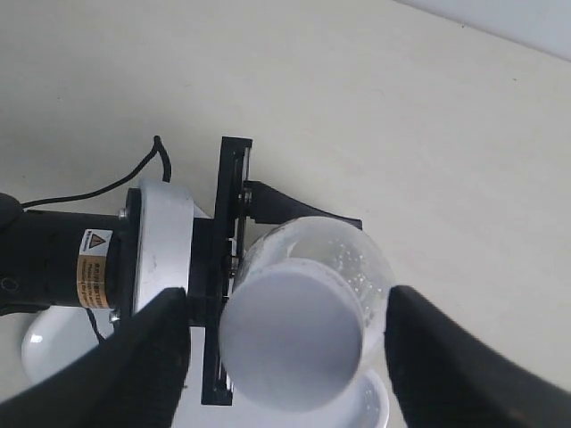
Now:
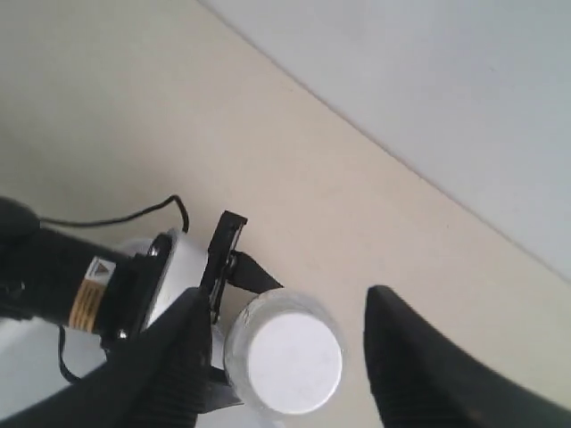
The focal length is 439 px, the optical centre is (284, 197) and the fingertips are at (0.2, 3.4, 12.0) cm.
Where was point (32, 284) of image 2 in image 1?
[28, 275]
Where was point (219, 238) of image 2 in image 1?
[226, 171]
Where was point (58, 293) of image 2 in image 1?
[57, 278]
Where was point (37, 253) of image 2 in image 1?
[22, 240]
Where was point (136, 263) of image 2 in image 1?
[119, 227]
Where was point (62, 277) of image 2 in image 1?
[56, 260]
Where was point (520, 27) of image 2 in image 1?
out of view
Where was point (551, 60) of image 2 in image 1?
out of view
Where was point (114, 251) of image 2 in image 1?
[110, 217]
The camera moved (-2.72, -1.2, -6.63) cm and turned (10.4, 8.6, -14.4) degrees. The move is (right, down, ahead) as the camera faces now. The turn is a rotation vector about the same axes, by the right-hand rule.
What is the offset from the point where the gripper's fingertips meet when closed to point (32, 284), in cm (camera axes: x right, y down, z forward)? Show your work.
Match in image 1: (28, 275)
Lens distortion: small
Without the rotation = (28, 275) rotated by (-10.4, -8.6, 14.4) degrees = (-107, 287)
Disparity in x = -107 − 32 = -139 px
Pixels from centre = -107 − 284 = -391 px
Depth = (focal length × move right − pixels from centre × move ahead) ÷ disparity = (439 × (-2.72) − (-391) × (-6.63)) ÷ (-139) = (-1194.08 − 2592.33) ÷ (-139) = -3786.41 ÷ (-139) = 27.2 cm
Right of the camera ≈ -15.4 cm
Down from the camera ≈ 5.4 cm
Offset = (right, down, depth) − fingertips = (-15.4, 5.4, 27.2) − (0.2, 3.4, 12.0) = (-15.6, 2.0, 15.2) cm
If I closed now, would that point be between the fingertips? no
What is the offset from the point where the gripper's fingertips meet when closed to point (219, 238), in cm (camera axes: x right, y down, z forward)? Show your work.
Match in image 1: (226, 171)
Lens distortion: small
Without the rotation = (226, 171) rotated by (-10.4, -8.6, 14.4) degrees = (156, 228)
Disparity in x = 156 − 219 = -63 px
Pixels from centre = 156 − 284 = -128 px
Depth = (focal length × move right − pixels from centre × move ahead) ÷ disparity = (439 × (-2.72) − (-128) × (-6.63)) ÷ (-63) = (-1194.08 − 848.64) ÷ (-63) = -2042.72 ÷ (-63) = 32.4 cm
Right of the camera = (x − centre x) × depth ÷ focal length = (219 − 284) × 32.4 ÷ 439 = -4.8 cm
Down from the camera = (y − centre y) × depth ÷ focal length = (238 − 197) × 32.4 ÷ 439 = 3.0 cm
Offset = (right, down, depth) − fingertips = (-4.8, 3.0, 32.4) − (0.2, 3.4, 12.0) = (-5.0, -0.4, 20.4) cm
If I closed now, would that point be between the fingertips? no
